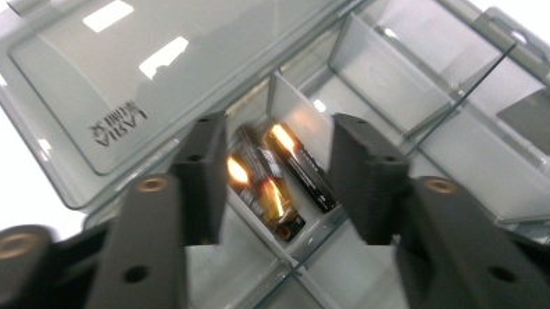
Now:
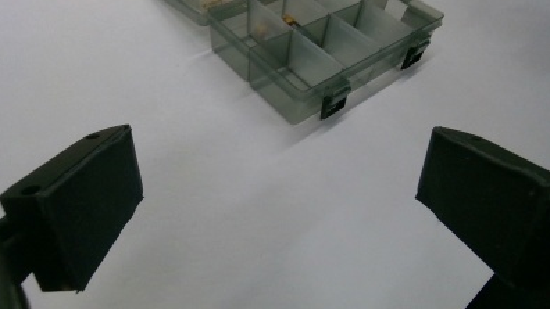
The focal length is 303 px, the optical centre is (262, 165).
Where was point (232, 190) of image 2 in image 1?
out of view
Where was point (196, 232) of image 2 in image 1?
out of view
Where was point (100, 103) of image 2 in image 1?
out of view
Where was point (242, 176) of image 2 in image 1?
out of view
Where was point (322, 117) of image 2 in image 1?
out of view
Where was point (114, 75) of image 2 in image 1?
out of view
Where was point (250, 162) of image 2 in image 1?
out of view
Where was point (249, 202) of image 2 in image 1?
out of view
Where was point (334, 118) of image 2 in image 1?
out of view
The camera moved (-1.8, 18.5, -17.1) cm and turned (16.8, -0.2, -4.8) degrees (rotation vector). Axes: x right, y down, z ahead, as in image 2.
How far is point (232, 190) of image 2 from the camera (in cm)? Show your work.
Same point in image 1: out of view, so can't triangulate
Depth by eye ≈ 21.7 cm
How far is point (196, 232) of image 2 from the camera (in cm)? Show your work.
Same point in image 1: out of view, so can't triangulate
Depth by eye ≈ 19.9 cm
